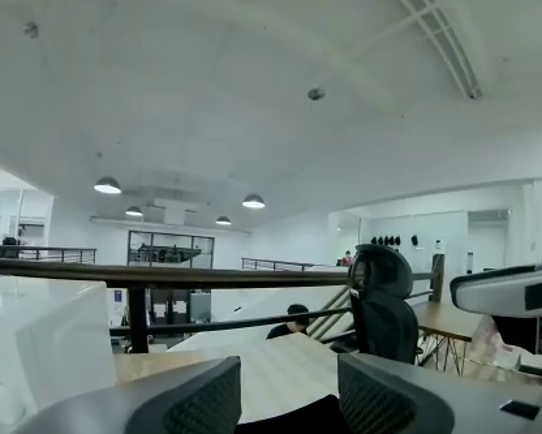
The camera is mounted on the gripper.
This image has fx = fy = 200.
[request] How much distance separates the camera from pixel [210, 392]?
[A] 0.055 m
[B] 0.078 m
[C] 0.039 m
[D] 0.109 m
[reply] A
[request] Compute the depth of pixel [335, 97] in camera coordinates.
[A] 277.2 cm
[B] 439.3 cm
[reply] A
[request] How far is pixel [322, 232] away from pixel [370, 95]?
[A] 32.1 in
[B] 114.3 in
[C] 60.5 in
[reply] B
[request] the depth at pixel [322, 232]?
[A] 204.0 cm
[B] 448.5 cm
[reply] B
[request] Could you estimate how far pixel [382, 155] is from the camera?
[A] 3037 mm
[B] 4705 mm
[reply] A
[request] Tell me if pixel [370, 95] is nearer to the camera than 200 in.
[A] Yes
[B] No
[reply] A
